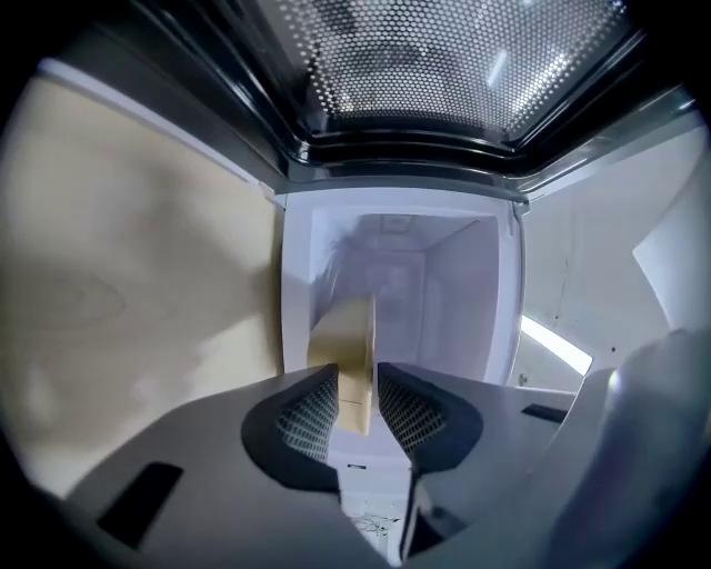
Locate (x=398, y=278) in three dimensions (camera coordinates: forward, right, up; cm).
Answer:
(39.6, 9.9, 1.2)

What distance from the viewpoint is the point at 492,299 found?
0.135 metres

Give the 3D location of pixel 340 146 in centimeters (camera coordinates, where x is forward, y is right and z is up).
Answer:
(9.0, -1.1, 8.9)

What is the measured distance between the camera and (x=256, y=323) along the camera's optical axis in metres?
0.143

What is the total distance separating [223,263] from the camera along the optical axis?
0.342ft

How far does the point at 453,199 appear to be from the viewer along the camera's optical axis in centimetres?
13.1

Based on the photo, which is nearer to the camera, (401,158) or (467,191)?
(401,158)

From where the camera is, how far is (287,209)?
0.152 m

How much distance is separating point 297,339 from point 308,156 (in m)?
0.159

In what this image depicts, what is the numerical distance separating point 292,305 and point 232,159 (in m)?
0.131

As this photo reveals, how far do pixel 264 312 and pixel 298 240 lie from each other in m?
0.080

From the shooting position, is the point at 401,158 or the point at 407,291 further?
the point at 407,291

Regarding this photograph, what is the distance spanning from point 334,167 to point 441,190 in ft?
0.296

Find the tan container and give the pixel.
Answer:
(348, 333)

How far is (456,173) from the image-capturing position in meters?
0.094

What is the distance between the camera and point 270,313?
0.165 metres

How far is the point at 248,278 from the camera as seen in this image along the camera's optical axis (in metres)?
0.132

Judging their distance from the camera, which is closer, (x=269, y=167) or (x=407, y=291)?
(x=269, y=167)
